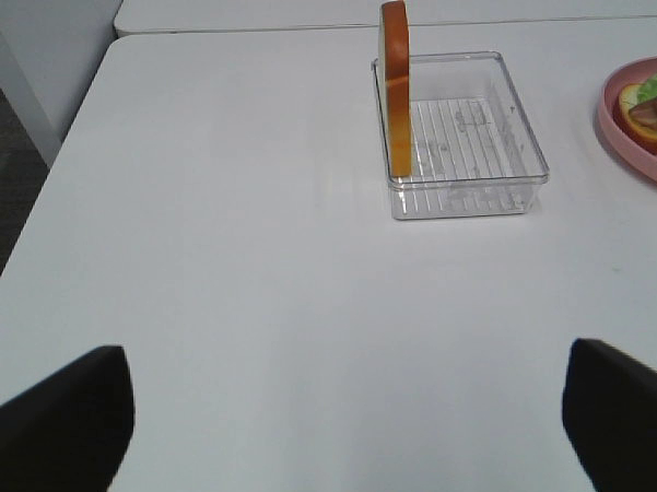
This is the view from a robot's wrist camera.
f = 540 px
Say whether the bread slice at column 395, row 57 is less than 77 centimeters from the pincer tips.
yes

